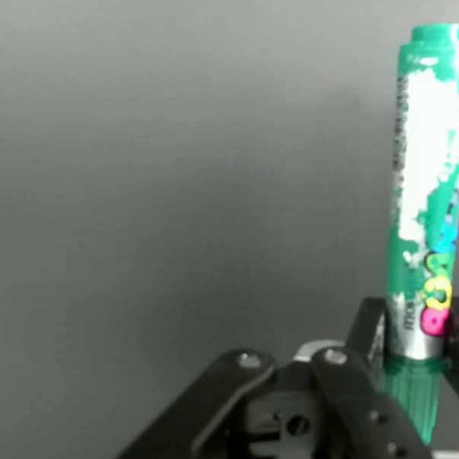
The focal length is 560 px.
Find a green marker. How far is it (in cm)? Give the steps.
Location: (428, 167)
Opposite edges: (390, 229), (457, 235)
Span in pixels = sqrt((457 - 390)^2 + (235 - 229)^2) = 67 px
Physical span: about 1.7 cm
Distance = focal length * physical span / span in pixels = 560 * 1.7 / 67 = 14.2 cm
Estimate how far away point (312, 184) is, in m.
0.202
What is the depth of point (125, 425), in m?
0.222
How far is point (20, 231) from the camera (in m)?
0.205
